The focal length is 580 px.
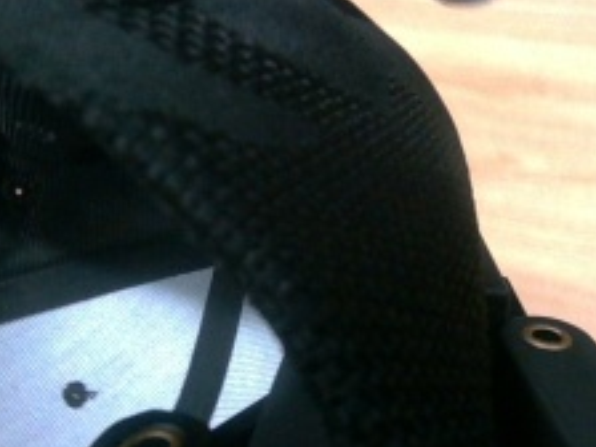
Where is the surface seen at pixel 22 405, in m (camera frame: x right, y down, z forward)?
(-0.089, 0.060, 0.197)

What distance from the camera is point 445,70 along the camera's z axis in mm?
323

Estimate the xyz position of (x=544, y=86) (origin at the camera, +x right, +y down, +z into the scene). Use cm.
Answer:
(13.3, -7.4, 30.0)

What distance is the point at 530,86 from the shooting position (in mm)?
302

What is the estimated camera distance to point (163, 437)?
0.208ft

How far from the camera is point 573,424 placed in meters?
0.058

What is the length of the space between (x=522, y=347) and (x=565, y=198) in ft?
0.641

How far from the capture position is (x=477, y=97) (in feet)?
0.992

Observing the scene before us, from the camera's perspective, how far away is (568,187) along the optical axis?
24.9 cm

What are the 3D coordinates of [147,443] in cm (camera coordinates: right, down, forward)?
(-1.6, 2.3, 6.3)

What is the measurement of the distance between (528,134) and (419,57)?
9.1 centimetres

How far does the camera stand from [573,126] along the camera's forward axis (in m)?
0.275

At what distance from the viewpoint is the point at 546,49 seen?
1.055ft

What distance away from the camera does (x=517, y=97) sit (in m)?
0.297
